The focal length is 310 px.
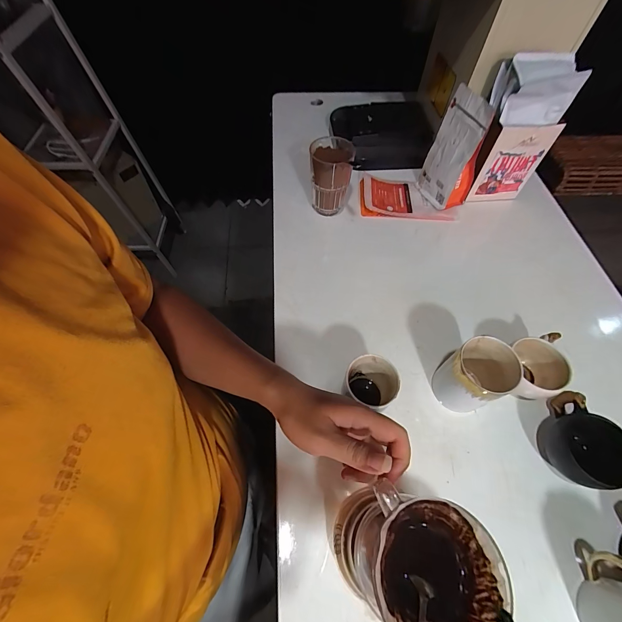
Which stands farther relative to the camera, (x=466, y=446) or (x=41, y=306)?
(x=466, y=446)

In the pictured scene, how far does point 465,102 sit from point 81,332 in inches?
24.87

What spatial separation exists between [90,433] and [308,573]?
11.99 inches

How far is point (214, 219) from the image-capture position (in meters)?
1.94

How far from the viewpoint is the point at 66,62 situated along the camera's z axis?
1.06 meters

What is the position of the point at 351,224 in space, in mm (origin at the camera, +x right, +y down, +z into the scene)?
(80, -169, 612)

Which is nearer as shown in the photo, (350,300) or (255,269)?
(350,300)

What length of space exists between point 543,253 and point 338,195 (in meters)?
0.38

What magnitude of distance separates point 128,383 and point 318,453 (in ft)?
0.52

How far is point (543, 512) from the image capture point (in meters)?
0.38

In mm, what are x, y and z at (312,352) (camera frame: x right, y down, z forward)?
(3, 65, 487)

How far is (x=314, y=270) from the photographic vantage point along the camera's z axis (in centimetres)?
56.3

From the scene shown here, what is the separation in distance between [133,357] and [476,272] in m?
0.54

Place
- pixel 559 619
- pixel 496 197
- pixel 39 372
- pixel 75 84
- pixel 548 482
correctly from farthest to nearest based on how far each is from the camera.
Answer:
pixel 75 84 > pixel 496 197 > pixel 548 482 > pixel 559 619 > pixel 39 372

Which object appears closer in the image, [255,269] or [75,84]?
[75,84]

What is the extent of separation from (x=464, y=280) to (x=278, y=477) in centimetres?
42.8

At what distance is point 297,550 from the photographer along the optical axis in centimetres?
36.2

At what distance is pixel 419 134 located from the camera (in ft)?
2.24

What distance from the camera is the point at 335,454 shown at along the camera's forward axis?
25.6 cm

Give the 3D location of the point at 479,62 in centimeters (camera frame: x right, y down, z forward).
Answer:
(32.6, -48.1, 60.2)

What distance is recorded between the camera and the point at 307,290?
0.54m

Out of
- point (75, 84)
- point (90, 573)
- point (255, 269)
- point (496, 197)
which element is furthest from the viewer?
point (255, 269)

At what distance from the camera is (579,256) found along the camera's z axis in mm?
520
